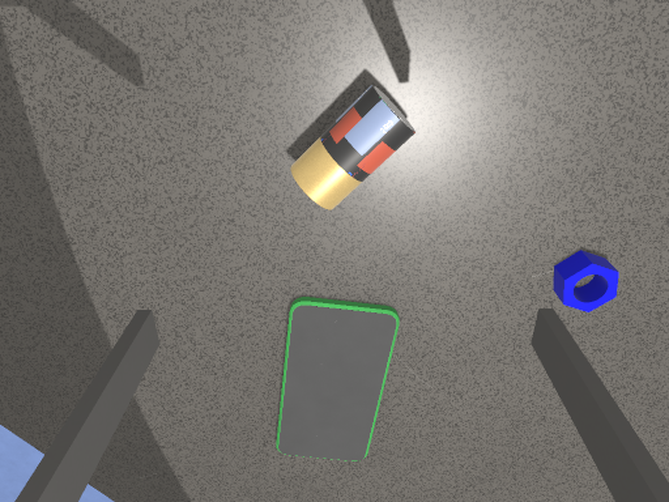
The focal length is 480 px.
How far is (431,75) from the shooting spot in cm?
25.4

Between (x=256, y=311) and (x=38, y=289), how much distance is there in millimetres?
146

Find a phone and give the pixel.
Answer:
(333, 377)

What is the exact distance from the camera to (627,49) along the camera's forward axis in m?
0.246

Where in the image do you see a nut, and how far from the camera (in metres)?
(589, 290), 0.311 metres

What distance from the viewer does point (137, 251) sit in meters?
0.308

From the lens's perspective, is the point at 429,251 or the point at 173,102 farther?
the point at 429,251

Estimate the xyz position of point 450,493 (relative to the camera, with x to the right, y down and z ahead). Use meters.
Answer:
(0.102, 0.214, 0.426)

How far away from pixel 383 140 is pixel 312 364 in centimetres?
17.5

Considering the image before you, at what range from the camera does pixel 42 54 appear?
0.822 ft

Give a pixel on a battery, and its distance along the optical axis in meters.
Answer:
[352,148], 0.240 meters

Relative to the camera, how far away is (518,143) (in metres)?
0.271

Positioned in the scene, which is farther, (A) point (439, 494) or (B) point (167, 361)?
(A) point (439, 494)

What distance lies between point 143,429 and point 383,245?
9.94 inches

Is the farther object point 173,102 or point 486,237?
point 486,237

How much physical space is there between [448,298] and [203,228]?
0.167 m

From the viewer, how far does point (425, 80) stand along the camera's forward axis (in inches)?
10.04

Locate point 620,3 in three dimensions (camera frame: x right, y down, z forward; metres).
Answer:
(0.140, -0.121, 0.236)

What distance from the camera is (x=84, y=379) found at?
363mm

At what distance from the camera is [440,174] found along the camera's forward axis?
0.921ft
